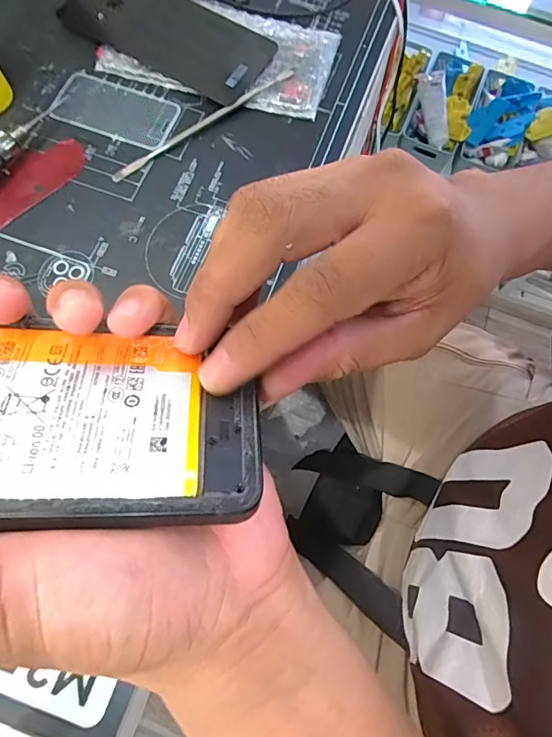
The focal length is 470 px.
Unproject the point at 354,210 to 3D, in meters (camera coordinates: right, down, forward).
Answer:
(0.027, -0.054, 0.157)

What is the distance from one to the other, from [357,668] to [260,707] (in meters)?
0.049

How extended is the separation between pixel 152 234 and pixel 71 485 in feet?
0.727

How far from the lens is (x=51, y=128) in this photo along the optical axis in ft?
1.122

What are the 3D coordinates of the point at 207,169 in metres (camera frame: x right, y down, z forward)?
(-0.049, -0.144, 0.336)

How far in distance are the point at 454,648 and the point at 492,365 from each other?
0.281 meters

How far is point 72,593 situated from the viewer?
0.122m

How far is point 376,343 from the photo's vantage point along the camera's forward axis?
0.580ft

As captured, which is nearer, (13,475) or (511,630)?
(13,475)

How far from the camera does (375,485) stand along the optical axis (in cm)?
49.8

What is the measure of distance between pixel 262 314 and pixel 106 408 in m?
0.059

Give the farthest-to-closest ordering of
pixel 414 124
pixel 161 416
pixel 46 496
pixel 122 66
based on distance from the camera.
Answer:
pixel 414 124, pixel 122 66, pixel 161 416, pixel 46 496

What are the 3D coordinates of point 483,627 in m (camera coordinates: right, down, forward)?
(0.110, 0.136, 0.255)

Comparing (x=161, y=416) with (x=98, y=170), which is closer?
(x=161, y=416)

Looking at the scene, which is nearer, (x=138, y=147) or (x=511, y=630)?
(x=511, y=630)

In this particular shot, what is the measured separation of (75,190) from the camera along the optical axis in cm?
32.8

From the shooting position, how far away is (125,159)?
33.6cm

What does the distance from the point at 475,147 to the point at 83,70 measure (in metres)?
0.717

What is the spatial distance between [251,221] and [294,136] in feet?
0.764

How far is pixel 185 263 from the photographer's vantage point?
0.317 meters

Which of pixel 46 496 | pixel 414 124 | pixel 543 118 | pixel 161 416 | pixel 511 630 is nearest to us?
pixel 46 496

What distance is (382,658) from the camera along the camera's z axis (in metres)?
0.403

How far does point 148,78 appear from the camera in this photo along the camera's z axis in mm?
348
